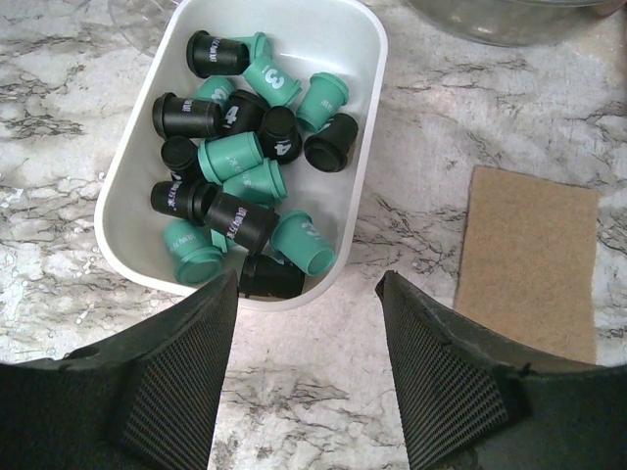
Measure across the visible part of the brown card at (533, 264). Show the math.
Actual span ≈ 9.8 cm
Edges: (462, 255), (592, 272)
Span in the image = √((592 − 462)² + (272 − 255)²) = 131 px
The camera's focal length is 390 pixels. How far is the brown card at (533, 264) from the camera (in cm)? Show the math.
Distance from the camera = focal length × actual span / span in the image = 390 × 9.8 / 131 = 29.2 cm
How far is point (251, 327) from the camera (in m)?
0.284
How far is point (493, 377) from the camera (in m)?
0.058
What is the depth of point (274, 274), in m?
0.264
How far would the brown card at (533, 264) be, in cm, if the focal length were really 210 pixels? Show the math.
Distance from the camera = focal length × actual span / span in the image = 210 × 9.8 / 131 = 15.7 cm
